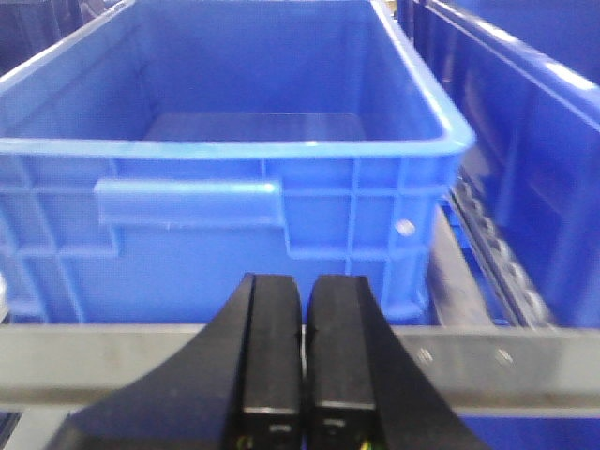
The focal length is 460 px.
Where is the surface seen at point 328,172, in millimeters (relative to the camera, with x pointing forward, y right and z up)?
(260, 22, 18)

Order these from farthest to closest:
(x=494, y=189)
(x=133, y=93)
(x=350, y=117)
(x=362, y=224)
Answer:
(x=350, y=117) > (x=133, y=93) > (x=494, y=189) > (x=362, y=224)

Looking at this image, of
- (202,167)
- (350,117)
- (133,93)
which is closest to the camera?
(202,167)

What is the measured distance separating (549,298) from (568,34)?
1.436 feet

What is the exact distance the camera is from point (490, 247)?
427mm

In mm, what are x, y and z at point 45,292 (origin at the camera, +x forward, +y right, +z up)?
(322, -168, -61)

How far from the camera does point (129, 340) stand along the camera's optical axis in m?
0.35

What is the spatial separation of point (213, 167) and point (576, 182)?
242 millimetres

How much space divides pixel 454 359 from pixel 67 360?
0.967 feet

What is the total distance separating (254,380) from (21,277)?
289mm

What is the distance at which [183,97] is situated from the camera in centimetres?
65.7

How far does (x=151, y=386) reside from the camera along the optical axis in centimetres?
7.5

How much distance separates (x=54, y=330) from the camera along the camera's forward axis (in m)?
0.33

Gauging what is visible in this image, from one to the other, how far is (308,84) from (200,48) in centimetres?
15.4

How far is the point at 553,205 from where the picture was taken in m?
0.34

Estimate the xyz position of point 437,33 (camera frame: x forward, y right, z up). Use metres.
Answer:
(0.595, 0.189, 0.218)

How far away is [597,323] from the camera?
0.32 m

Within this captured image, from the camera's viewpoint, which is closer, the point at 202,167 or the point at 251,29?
the point at 202,167

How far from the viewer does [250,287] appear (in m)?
0.11

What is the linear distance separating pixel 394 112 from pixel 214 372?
0.37m

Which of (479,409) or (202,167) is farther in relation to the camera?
(479,409)

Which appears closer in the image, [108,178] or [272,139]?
[108,178]

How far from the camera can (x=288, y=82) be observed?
25.27 inches
